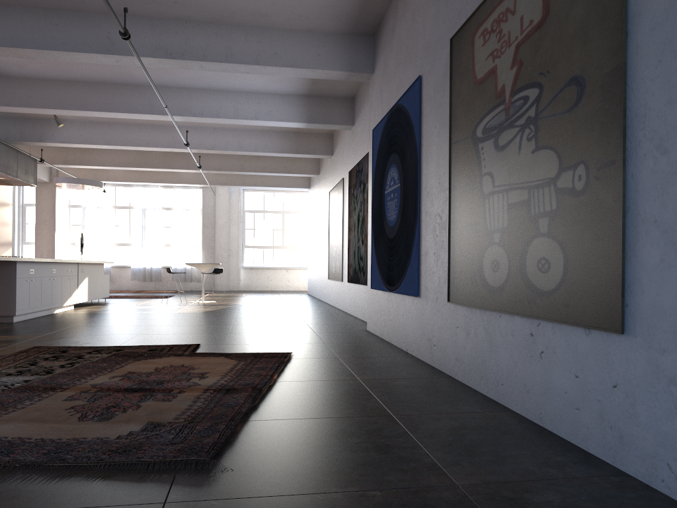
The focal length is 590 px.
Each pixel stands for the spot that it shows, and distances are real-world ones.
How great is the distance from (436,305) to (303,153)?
30.1ft

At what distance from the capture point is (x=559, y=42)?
3015 millimetres

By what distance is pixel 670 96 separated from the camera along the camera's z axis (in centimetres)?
223

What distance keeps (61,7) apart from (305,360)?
5349mm

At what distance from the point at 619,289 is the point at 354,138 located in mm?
8598

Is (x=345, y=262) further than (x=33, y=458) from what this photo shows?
Yes

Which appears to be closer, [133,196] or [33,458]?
[33,458]

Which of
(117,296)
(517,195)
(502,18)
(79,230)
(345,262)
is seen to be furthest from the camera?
(79,230)

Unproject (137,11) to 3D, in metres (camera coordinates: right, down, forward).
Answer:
(-2.76, -3.12, 7.16)

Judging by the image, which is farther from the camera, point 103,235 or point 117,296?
point 103,235

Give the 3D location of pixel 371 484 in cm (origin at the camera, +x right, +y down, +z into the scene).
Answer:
(3, 85, 230)

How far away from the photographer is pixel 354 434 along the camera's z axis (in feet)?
9.78

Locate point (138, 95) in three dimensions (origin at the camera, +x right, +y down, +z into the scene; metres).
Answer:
(-3.87, -2.94, 10.06)

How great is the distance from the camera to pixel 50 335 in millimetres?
7156

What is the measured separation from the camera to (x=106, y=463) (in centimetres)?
246

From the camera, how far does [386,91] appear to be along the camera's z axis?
7080mm

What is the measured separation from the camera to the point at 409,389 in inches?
163

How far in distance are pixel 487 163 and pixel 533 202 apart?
2.44 ft

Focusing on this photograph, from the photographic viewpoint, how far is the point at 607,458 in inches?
102

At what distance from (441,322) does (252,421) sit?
7.01ft

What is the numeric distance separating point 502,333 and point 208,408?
1850 millimetres

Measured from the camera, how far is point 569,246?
2.90m

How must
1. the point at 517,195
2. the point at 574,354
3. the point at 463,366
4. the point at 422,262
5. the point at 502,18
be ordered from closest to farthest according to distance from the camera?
the point at 574,354 < the point at 517,195 < the point at 502,18 < the point at 463,366 < the point at 422,262
